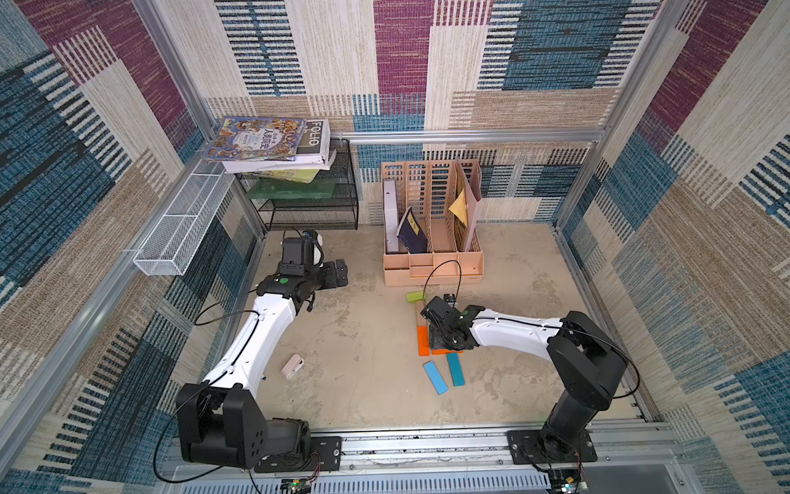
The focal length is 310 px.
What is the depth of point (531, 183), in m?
1.13
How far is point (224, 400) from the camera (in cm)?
43.8
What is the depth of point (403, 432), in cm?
79.3
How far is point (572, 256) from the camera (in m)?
1.19
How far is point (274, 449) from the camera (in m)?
0.56
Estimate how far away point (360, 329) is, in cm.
95.8
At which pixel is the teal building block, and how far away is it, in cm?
(453, 359), 89.7 cm
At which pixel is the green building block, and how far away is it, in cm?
(412, 295), 103.4 cm
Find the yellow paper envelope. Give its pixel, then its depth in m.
(458, 208), 0.924 m
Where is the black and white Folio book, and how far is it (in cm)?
(315, 150), 81.0 cm
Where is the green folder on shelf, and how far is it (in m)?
(259, 189), 1.009 m
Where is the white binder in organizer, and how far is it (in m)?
(389, 185), 1.065 m
